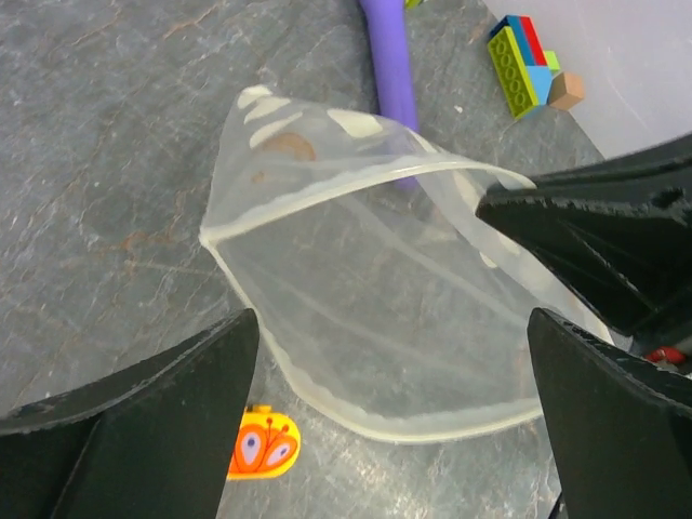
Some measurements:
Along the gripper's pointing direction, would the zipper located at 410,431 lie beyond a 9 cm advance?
No

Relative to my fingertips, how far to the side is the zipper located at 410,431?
11 mm to the right

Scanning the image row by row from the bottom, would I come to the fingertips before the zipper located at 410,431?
No

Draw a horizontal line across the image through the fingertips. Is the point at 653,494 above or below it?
Below

